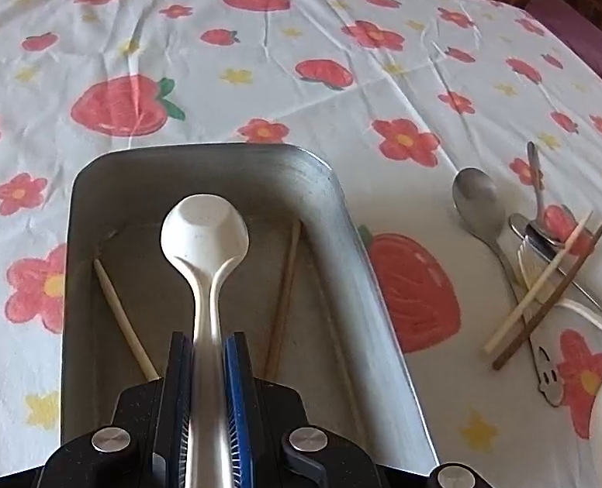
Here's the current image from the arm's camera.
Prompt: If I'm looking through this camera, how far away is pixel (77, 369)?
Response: Looks like 0.158 m.

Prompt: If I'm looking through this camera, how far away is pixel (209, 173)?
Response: Looks like 0.233 m.

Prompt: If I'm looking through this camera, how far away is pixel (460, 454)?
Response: Looks like 0.204 m.

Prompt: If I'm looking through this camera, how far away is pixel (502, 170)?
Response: Looks like 0.351 m.

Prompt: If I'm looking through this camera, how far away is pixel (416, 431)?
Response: Looks like 0.157 m.

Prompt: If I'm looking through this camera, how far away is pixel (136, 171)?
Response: Looks like 0.219 m.

